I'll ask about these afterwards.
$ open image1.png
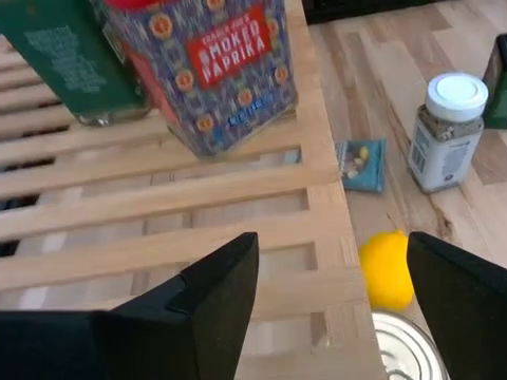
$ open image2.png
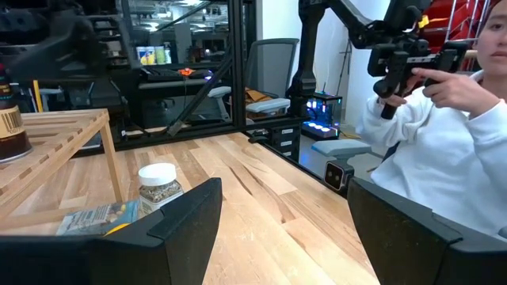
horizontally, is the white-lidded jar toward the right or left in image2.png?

left

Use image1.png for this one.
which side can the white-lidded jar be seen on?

right

